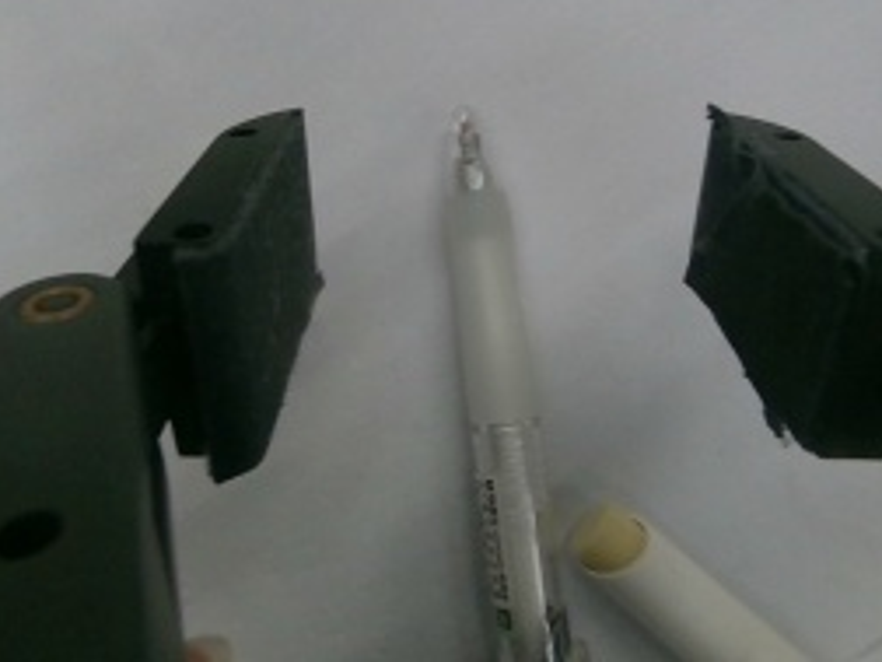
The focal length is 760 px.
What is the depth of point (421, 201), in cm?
13.6
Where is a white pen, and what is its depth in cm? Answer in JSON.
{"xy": [519, 548], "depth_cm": 12.1}
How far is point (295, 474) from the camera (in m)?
0.13
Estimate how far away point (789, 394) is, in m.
0.09
